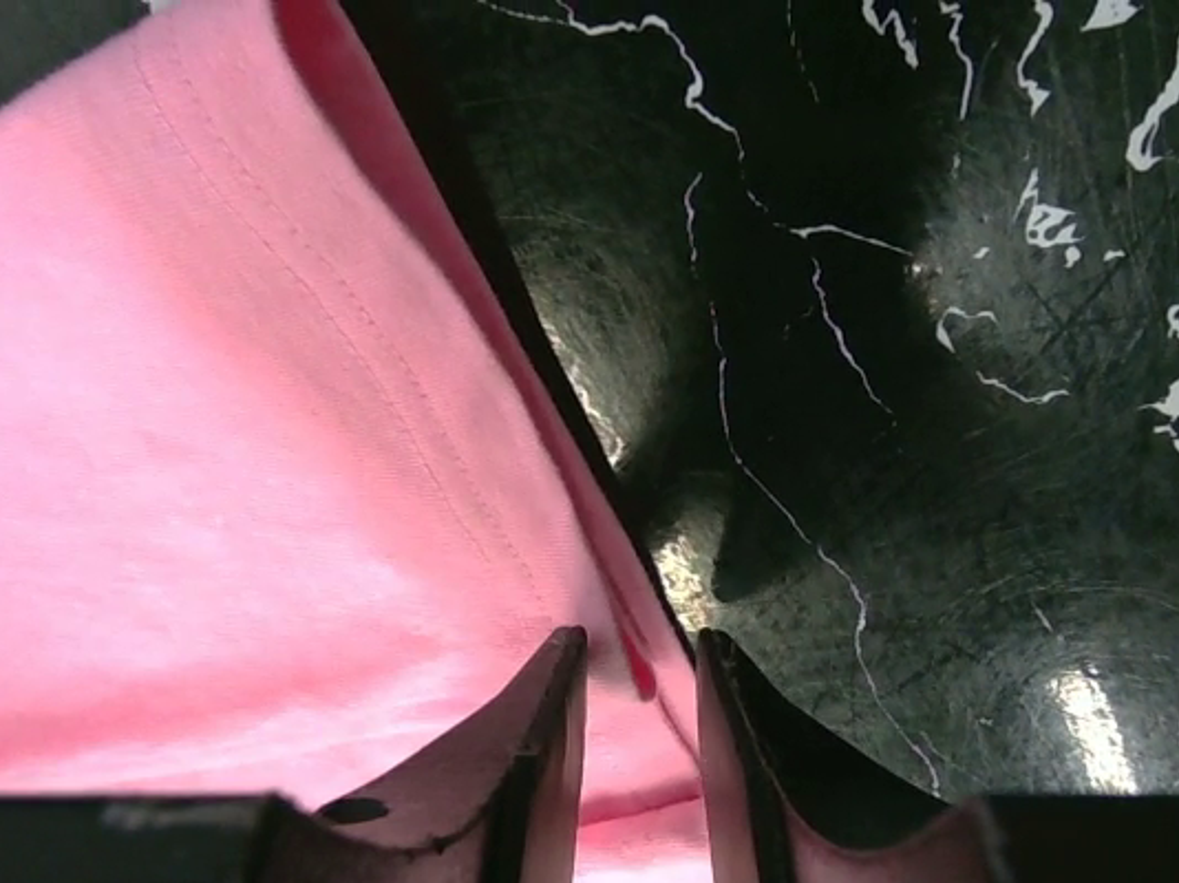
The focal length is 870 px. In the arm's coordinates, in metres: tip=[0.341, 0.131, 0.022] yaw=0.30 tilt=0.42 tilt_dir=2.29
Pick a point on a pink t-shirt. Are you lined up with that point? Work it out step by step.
Pink t-shirt: at (274, 506)
Where the gripper would land: (650, 615)
Error right in the picture ≈ -0.069 m
Error up in the picture ≈ 0.019 m
Picture right, in the arm's axes = (cos(yaw), sin(yaw)) = (cos(0.30), sin(0.30)) = (0.955, 0.296)
Picture up, in the arm's axes = (-sin(yaw), cos(yaw)) = (-0.296, 0.955)
Move = error right × picture right + error up × picture up = -0.069 × (0.955, 0.296) + 0.019 × (-0.296, 0.955) = (-0.072, -0.002) m
Target = tip + move = (0.341, 0.131) + (-0.072, -0.002) = (0.269, 0.129) m
Distance to move = √((-0.072)² + (-0.002)²) = 0.072 m
Lined up (within 0.02 m)? 0.072 ≥ 0.02, so no
